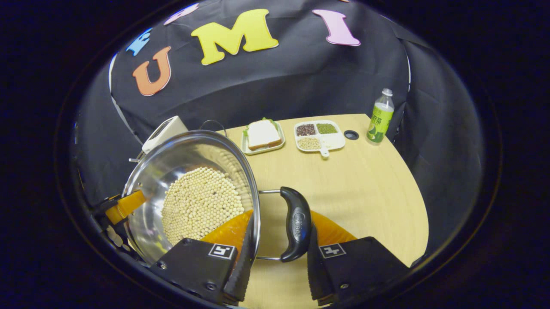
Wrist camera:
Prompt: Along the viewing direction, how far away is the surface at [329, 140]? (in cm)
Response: 42.6 centimeters.

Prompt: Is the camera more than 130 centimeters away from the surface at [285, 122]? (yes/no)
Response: No.

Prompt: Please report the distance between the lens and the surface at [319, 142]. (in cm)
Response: 43.0 centimeters.

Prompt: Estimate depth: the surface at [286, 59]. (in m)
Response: 0.455 meters.

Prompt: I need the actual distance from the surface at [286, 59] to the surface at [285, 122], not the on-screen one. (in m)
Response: 0.338 meters.

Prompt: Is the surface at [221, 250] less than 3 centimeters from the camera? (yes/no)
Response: No.

